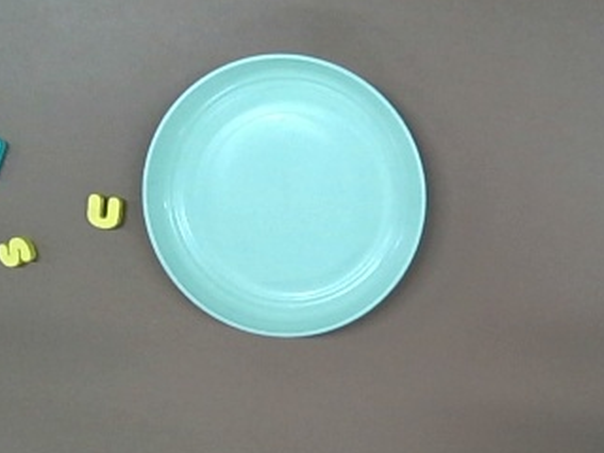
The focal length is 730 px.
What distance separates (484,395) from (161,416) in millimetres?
252

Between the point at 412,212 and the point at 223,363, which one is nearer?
the point at 412,212

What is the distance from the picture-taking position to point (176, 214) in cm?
54.5

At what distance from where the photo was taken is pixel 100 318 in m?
0.57

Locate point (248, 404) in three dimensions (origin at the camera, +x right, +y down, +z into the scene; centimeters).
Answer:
(-4.1, 13.9, 56.7)

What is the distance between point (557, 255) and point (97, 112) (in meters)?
0.35

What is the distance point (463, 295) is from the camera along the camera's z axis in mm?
534

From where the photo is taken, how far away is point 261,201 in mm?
541

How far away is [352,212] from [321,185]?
0.03 m

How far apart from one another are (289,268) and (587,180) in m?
0.23

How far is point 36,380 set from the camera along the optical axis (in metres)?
0.59

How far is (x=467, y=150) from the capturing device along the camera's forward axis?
52.1 centimetres

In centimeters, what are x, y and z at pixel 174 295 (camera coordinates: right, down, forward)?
(-9.5, 5.3, 56.4)

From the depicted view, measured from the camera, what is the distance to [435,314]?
1.766 feet

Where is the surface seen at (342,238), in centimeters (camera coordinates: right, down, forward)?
(3.1, 0.9, 53.6)

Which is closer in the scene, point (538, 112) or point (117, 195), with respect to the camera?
point (538, 112)

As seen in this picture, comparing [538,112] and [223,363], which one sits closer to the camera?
[538,112]

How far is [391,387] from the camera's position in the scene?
0.55 meters

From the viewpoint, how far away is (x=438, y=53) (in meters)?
0.52

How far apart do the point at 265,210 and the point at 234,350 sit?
0.11m

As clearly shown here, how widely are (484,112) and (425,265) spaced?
0.12 meters
